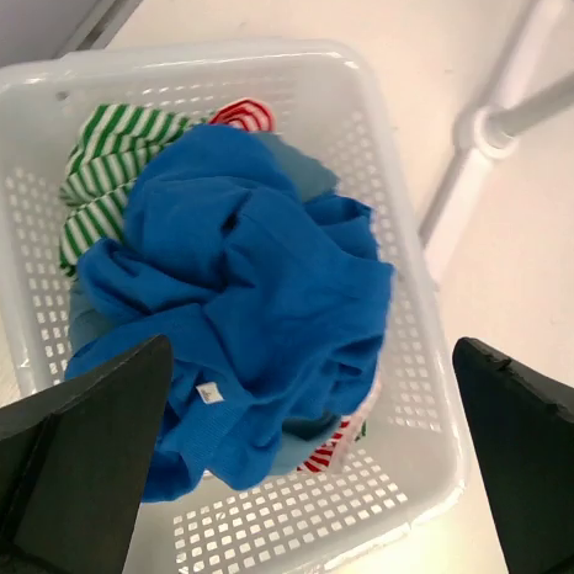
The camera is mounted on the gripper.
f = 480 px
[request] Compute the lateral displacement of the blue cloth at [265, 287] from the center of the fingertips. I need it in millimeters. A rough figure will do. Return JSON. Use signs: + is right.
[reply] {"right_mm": -30}
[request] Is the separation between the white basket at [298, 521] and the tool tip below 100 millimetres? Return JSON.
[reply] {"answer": false}
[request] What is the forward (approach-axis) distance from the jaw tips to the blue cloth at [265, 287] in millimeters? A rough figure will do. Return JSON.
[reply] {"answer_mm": 86}
